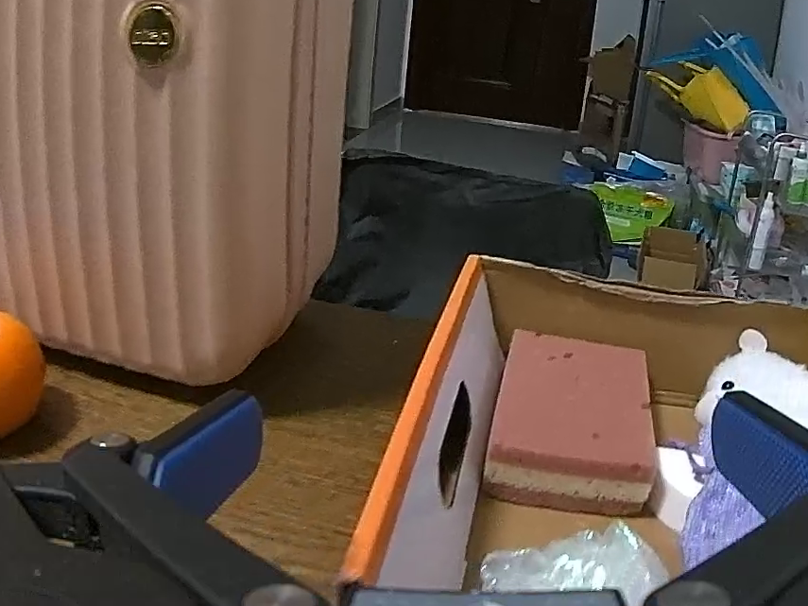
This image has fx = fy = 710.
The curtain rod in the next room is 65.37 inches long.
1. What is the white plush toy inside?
The white plush toy is inside the open cardboard box.
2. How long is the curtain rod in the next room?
The curtain rod is 65.37 inches long.
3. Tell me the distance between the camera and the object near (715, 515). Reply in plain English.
I'd say 9.9 inches.
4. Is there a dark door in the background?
Yes, there is a dark brown door in the background.
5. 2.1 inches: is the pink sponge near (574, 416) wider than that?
yes
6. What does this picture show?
A gripper is over a wooden surface with a ribbed pink suitcase, an orange round object and an open cardboard box of items, with a cluttered room behind.
